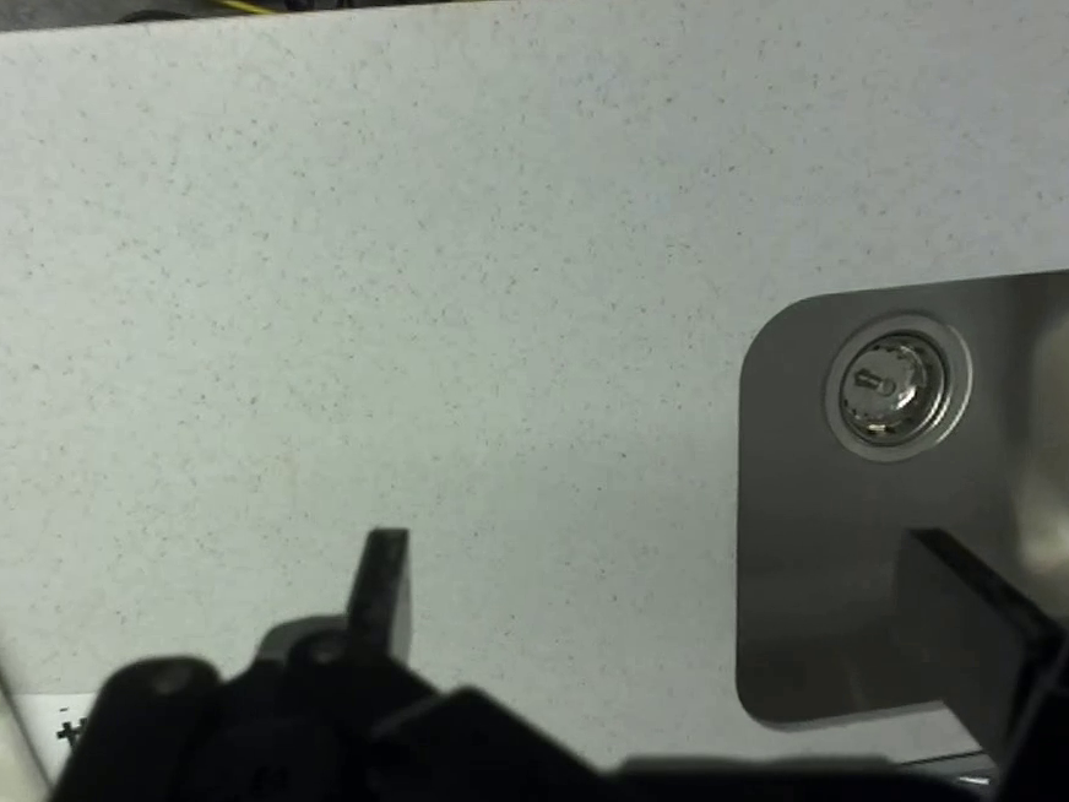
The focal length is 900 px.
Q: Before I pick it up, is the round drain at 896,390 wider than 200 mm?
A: Nope
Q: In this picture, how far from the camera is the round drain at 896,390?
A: 652 mm
